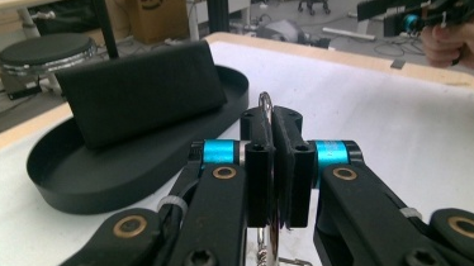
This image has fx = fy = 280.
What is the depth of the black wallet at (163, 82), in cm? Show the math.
Real span ~ 18.4 cm
Opposite edges: (72, 112), (214, 66)
Span in the image = sqrt((214 - 72)**2 + (112 - 66)**2) = 149 px
Distance from the camera = focal length * real span / span in the image = 280 * 18.4 / 149 = 34.6 cm
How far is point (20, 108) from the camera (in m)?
1.65
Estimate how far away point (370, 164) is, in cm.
30.0
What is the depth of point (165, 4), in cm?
242.2
